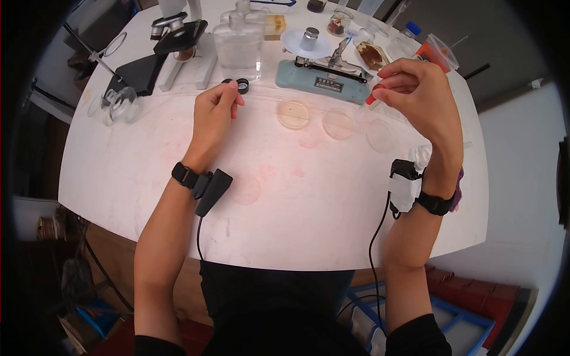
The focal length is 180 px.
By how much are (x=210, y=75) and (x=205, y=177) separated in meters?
0.223

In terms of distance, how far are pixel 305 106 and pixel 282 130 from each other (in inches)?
2.61

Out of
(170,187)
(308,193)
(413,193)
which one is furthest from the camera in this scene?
(308,193)

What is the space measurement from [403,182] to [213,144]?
0.249 m

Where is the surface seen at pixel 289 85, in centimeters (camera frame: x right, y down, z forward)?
(-0.6, -18.2, 30.6)

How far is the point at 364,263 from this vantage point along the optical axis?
310 millimetres

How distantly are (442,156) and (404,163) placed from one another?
0.197 ft

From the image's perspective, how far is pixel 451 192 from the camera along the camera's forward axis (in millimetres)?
154

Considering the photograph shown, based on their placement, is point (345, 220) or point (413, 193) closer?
point (413, 193)

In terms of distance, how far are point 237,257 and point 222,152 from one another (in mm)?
176

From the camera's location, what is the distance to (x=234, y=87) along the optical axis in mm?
229

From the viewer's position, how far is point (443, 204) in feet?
0.553

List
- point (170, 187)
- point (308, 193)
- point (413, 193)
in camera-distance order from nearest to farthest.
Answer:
point (413, 193) → point (170, 187) → point (308, 193)

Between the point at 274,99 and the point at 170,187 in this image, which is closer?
the point at 170,187

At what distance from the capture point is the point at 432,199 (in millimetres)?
179

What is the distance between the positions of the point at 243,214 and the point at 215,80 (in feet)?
0.845

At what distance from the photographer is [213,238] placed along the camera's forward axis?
26.7 cm

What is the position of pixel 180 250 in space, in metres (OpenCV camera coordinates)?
(-0.170, 0.103, 0.223)

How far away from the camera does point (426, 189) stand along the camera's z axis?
0.183 m

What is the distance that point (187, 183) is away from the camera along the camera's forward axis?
21.8 cm

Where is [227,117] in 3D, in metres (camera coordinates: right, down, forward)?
(-0.089, -0.088, 0.226)

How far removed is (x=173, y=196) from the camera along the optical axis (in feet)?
0.675
